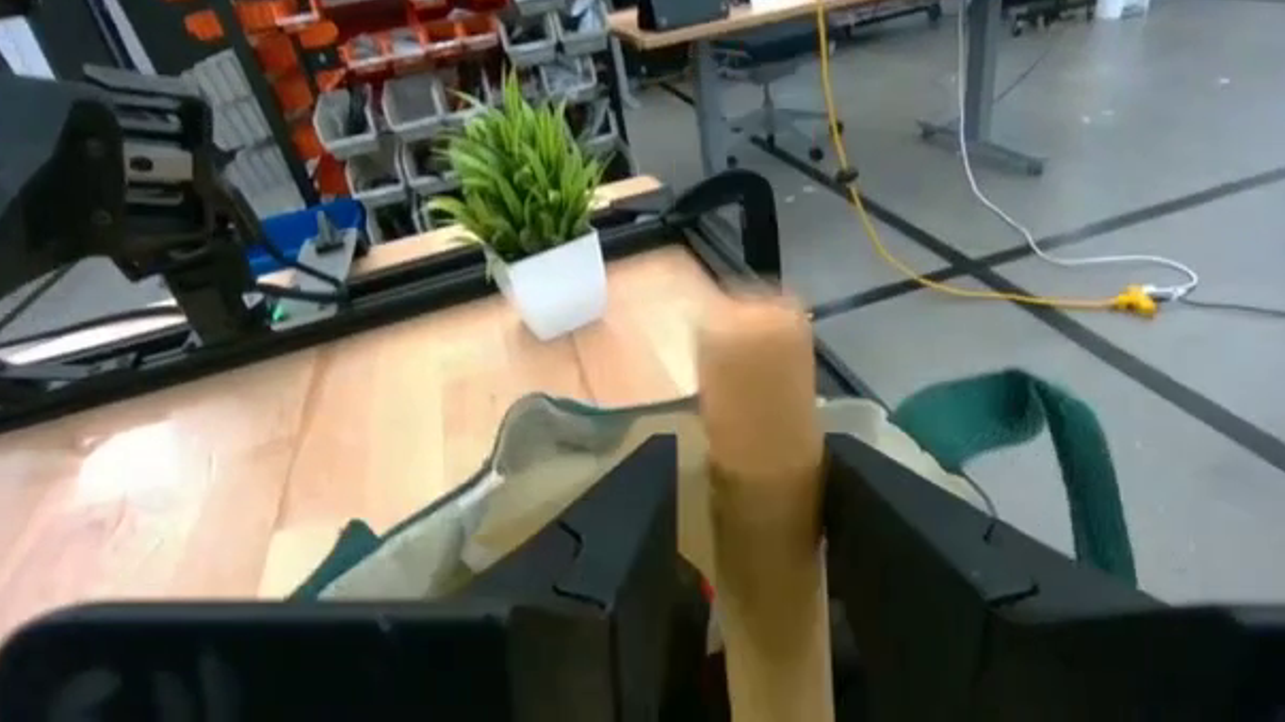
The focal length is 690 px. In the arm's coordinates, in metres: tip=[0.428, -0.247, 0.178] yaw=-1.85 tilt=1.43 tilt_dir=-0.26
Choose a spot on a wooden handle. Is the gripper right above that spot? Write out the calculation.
Wooden handle: at (757, 467)
Spot straight below the gripper: (745, 458)
Error right in the image ≈ 0.001 m
Error up in the image ≈ -0.012 m
Image right, in the arm's axes = (cos(yaw), sin(yaw)) = (cos(-1.85), sin(-1.85)) = (-0.276, -0.961)
Image up, in the arm's axes = (-sin(yaw), cos(yaw)) = (0.961, -0.276)
Move = error right × image right + error up × image up = 0.001 × (-0.276, -0.961) + (-0.012) × (0.961, -0.276) = (-0.012, 0.002) m
Target = tip + move = (0.428, -0.247) + (-0.012, 0.002) = (0.416, -0.245) m
Length of the move = √((-0.012)² + 0.002²) = 0.012 m
Lined up (within 0.02 m)? 0.012 < 0.02, so yes
